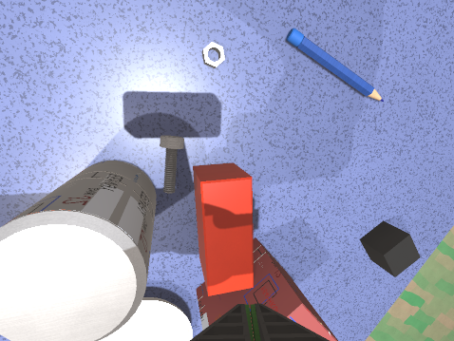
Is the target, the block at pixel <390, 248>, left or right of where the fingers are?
Right.
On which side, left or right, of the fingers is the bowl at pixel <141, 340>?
Left.
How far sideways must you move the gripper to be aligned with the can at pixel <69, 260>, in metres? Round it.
0.07 metres left.
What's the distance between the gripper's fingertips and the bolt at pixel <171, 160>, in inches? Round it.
5 inches.
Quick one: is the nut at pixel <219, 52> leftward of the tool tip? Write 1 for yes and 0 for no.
1
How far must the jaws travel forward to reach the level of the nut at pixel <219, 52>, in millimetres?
98 millimetres.
